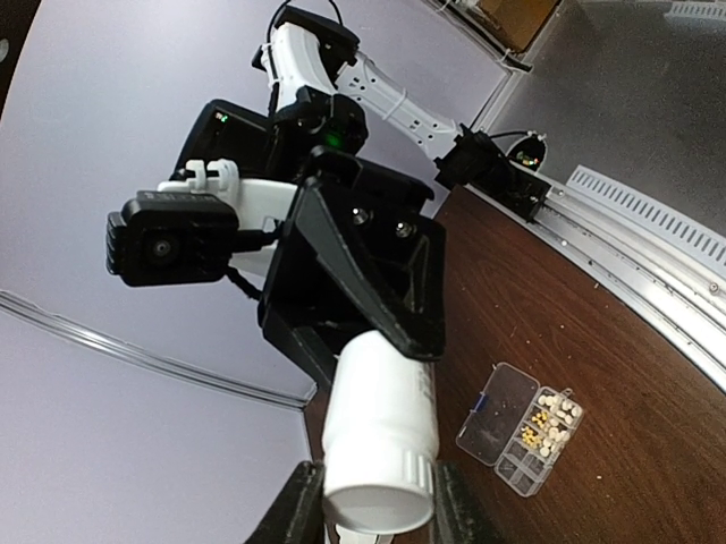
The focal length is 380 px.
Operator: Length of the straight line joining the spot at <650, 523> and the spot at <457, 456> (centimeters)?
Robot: 29.5cm
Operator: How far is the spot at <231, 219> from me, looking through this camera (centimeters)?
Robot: 14.7cm
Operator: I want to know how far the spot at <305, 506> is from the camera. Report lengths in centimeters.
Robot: 7.3cm
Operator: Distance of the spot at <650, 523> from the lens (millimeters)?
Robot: 257mm
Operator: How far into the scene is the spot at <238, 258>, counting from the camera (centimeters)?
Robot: 18.5cm
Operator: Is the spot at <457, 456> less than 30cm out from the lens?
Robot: no
